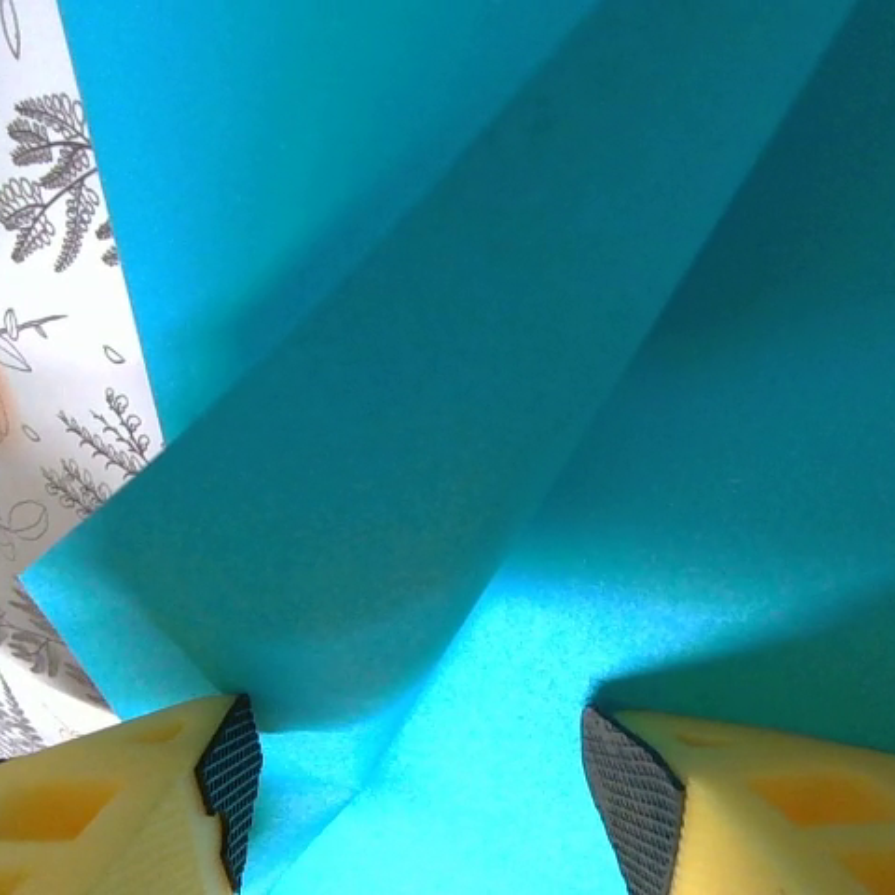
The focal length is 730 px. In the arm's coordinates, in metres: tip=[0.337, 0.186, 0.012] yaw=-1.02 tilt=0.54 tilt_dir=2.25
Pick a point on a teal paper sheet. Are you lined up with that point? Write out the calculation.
Teal paper sheet: pixel (769, 511)
Where the gripper would land: (456, 702)
Gap right in the picture: about 0.031 m
Gap up in the picture: about 0.039 m
Picture right, in the arm's axes = (cos(yaw), sin(yaw)) = (cos(-1.02), sin(-1.02)) = (0.523, -0.852)
Picture up, in the arm's axes = (-sin(yaw), cos(yaw)) = (0.852, 0.523)
Move = gap right * picture right + gap up * picture up = 0.031 * (0.523, -0.852) + 0.039 * (0.852, 0.523) = (0.049, -0.006) m
Goal = tip + move = (0.337, 0.186) + (0.049, -0.006) = (0.386, 0.180) m
Length of the move = sqrt(0.049^2 + (-0.006)^2) = 0.049 m
Lined up (within 0.02 m)? 0.049 >= 0.02, so no
